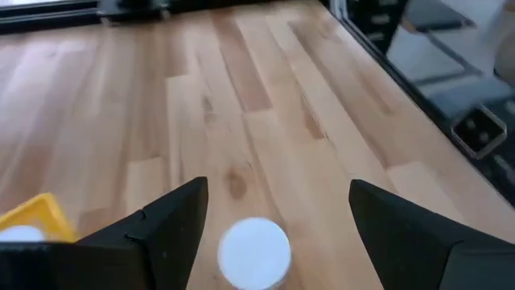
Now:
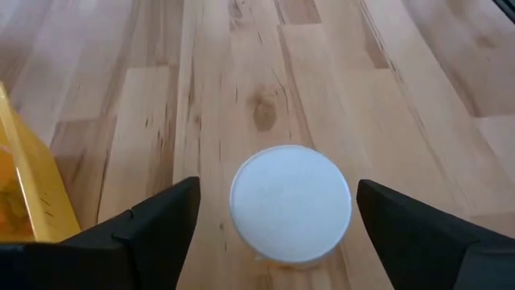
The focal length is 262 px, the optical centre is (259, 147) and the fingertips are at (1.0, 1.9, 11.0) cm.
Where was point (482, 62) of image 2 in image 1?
[388, 126]
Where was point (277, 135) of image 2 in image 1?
[248, 202]
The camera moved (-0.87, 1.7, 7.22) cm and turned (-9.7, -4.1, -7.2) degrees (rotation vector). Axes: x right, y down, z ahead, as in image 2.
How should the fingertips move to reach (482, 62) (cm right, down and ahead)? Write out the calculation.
Match in image 1: (388, 126)
Lens distortion: small
With the camera's turn undone = (388, 126) rotated by (9.7, 4.1, 7.2) degrees = (420, 98)
Disparity in x = 420 - 482 = -62 px
Pixels from centre = 420 - 259 = 161 px
Depth = (focal length * move right - pixels from centre * move ahead) / disparity = (262 * (-0.87) - 161 * 7.22) / (-62) = (-227.94 - 1162.42) / (-62) = -1390.36 / (-62) = 22.4 cm
Right of the camera ≈ 19.4 cm
Down from the camera ≈ -7.4 cm
Offset = (right, down, depth) - fingertips = (19.4, -7.4, 22.4) - (1.0, 1.9, 11.0) = (18.4, -9.3, 11.4) cm
Between the fingers? no
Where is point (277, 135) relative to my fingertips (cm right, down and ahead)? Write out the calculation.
Match in image 1: (248, 202)
Lens distortion: small
With the camera's turn undone = (248, 202) rotated by (9.7, 4.1, 7.2) degrees = (263, 156)
Disparity in y = 156 - 135 = 21 px
Pixels from centre = 156 - 147 = 9 px
Depth = (focal length * move down - pixels from centre * move ahead) / disparity = (262 * 1.7 - 9 * 7.22) / 21 = (445.4 - 64.98) / 21 = 380.42 / 21 = 18.1 cm
Right of the camera = (x - centre x) * depth / focal length = (277 - 259) * 18.1 / 262 = 1.2 cm
Down from the camera = (y - centre y) * depth / focal length = (135 - 147) * 18.1 / 262 = -0.8 cm
Offset = (right, down, depth) - fingertips = (1.2, -0.8, 18.1) - (1.0, 1.9, 11.0) = (0.2, -2.7, 7.1) cm
Between the fingers? no
